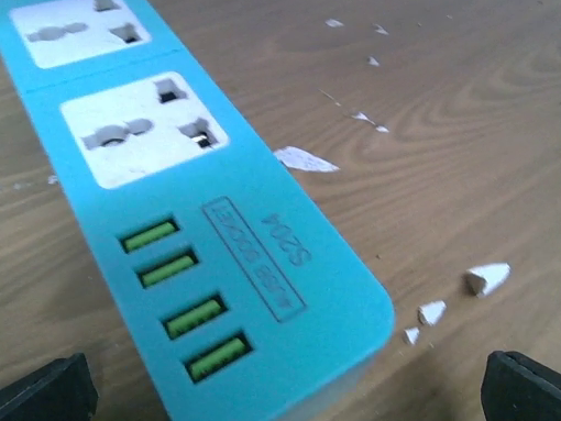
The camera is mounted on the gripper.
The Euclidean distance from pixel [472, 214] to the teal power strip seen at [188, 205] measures 97 millimetres.
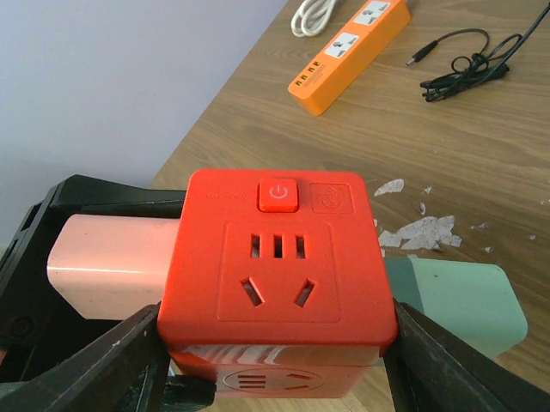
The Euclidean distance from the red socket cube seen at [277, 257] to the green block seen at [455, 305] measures 56 millimetres.
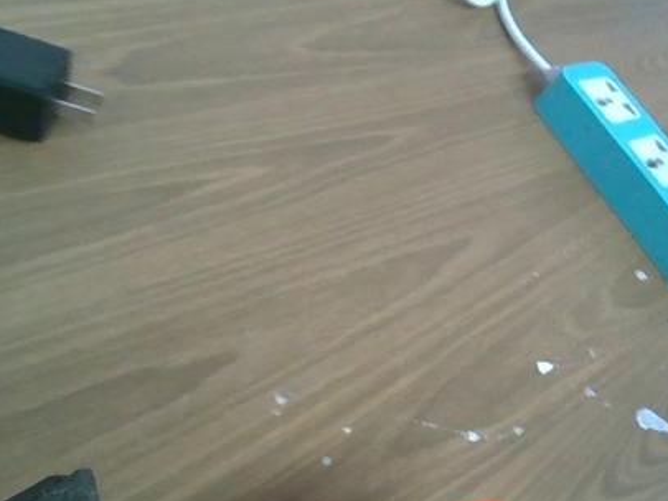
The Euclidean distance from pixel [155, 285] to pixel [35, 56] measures 100 millimetres.
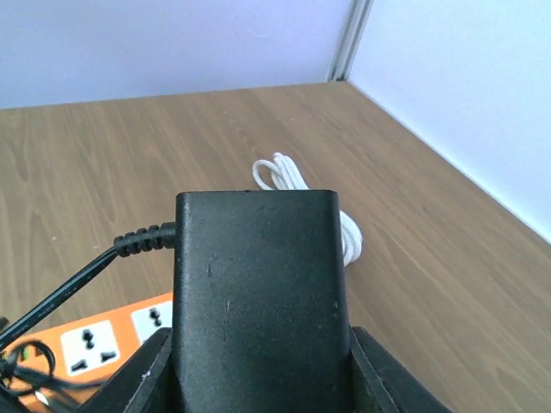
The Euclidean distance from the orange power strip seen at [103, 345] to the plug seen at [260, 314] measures 249 millimetres.
